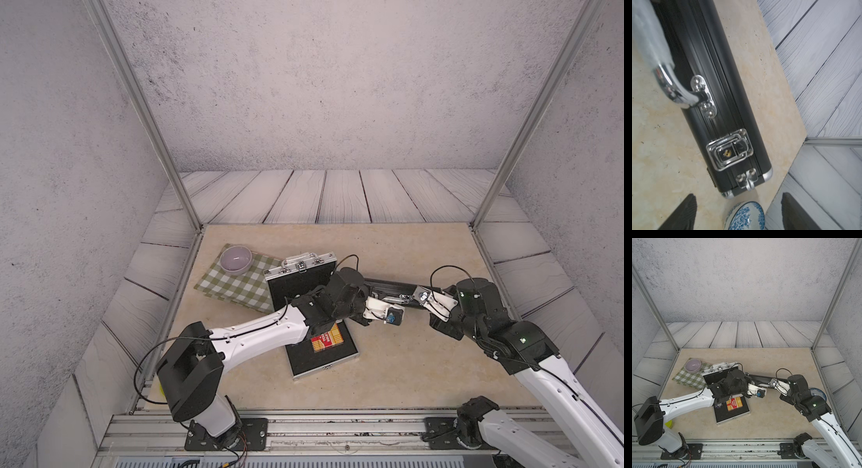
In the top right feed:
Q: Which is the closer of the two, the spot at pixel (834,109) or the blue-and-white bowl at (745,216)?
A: The blue-and-white bowl at (745,216).
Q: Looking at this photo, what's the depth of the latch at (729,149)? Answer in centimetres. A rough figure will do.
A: 12cm.
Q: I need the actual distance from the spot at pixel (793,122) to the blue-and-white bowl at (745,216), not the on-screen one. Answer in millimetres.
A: 382mm.
